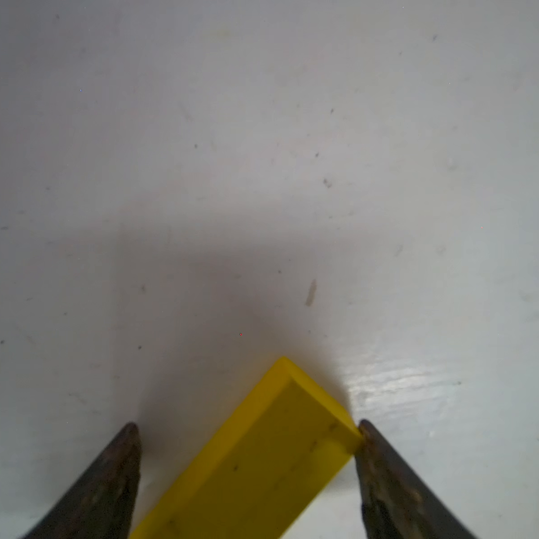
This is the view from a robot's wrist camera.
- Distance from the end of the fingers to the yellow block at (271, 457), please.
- 15 mm in a straight line.
